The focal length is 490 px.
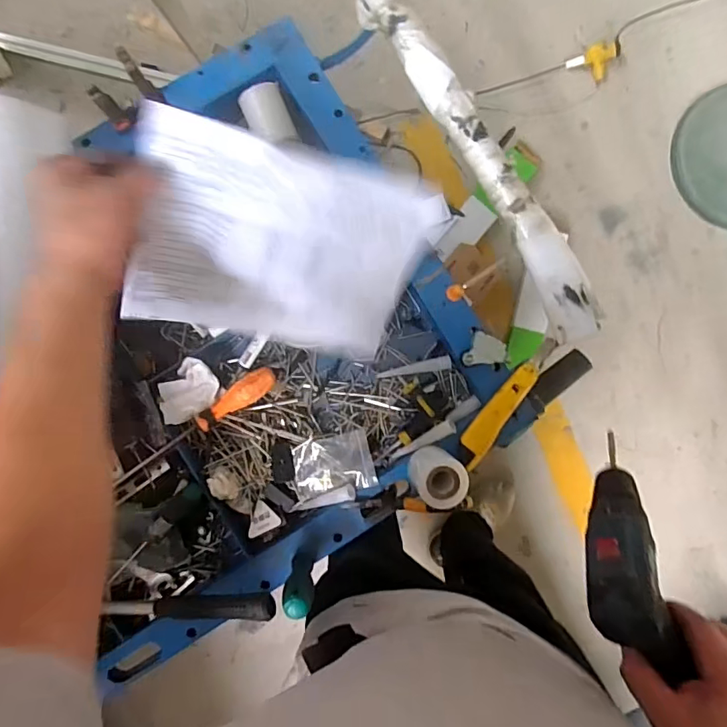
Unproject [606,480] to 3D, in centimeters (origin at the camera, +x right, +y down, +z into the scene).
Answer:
(22.5, 10.9, 45.7)

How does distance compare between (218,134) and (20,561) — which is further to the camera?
(218,134)

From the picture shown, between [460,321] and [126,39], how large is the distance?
1.350 metres

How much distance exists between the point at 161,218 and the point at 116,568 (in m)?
0.402

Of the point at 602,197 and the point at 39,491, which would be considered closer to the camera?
the point at 39,491

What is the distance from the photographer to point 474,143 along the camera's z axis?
568 mm

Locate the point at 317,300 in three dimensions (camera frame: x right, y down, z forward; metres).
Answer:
(-0.053, -0.073, 0.575)

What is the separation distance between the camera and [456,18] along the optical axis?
4.643 feet

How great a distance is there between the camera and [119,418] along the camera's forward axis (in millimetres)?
571

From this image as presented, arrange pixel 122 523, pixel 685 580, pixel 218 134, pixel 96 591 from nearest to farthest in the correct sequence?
pixel 96 591 → pixel 218 134 → pixel 122 523 → pixel 685 580

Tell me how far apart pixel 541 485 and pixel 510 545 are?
20.5 centimetres

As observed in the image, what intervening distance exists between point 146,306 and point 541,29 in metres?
1.507

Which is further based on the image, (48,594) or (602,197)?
(602,197)

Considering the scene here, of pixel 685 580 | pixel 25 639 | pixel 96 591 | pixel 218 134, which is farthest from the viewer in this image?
pixel 685 580

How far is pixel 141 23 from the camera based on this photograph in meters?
1.356

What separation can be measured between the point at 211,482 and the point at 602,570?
1.378 feet

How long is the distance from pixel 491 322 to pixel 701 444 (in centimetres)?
71.1

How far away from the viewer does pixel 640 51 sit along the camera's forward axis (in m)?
1.413

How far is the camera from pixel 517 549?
1.413m

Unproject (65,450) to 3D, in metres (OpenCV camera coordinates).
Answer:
(-0.202, 0.059, 0.335)

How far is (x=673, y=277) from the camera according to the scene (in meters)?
1.440

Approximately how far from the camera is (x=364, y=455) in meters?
0.608

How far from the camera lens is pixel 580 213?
1.435 metres
